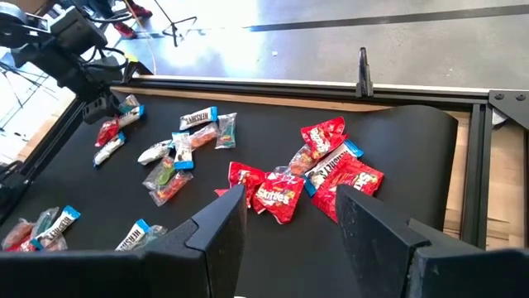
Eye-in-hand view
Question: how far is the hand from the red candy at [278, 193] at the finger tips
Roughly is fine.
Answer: 27 cm

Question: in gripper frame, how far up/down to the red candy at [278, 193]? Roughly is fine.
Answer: down 14 cm

